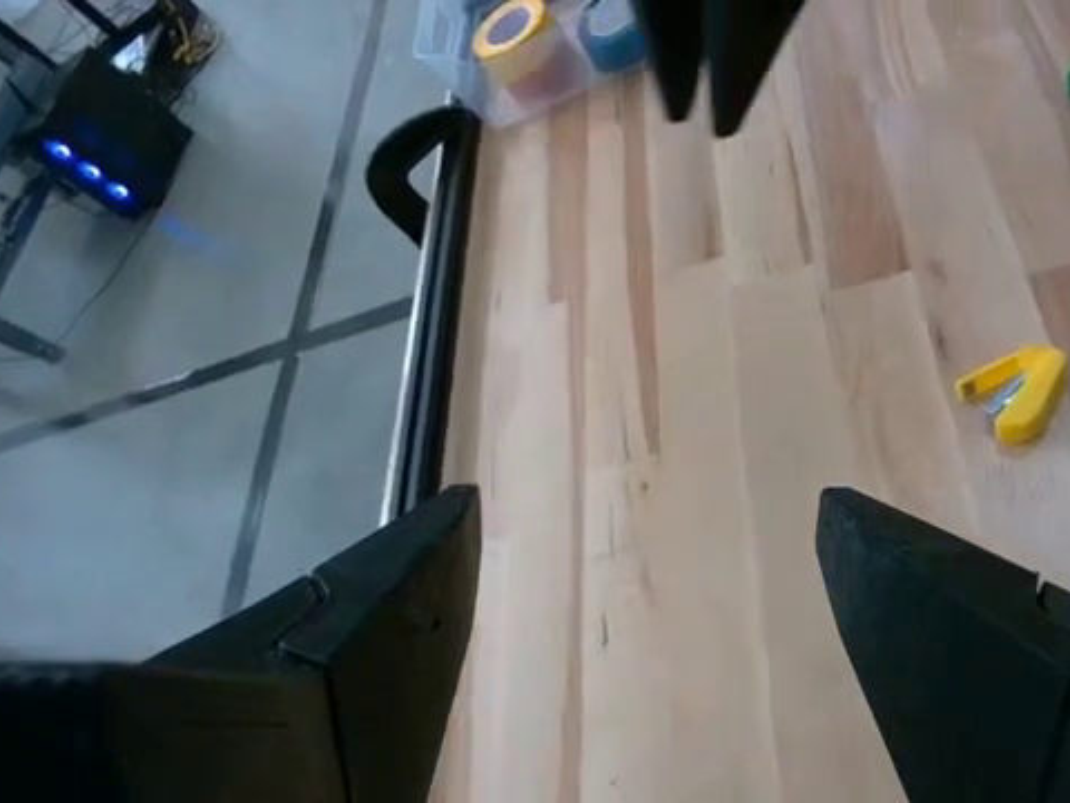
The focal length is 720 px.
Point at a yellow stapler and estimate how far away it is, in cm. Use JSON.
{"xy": [1019, 382], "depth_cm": 29.0}
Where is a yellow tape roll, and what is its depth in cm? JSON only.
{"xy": [518, 36], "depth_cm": 51.6}
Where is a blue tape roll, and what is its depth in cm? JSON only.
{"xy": [618, 41], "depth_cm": 50.4}
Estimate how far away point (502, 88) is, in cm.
53.6
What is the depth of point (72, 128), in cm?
278.5
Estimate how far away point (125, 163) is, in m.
2.939
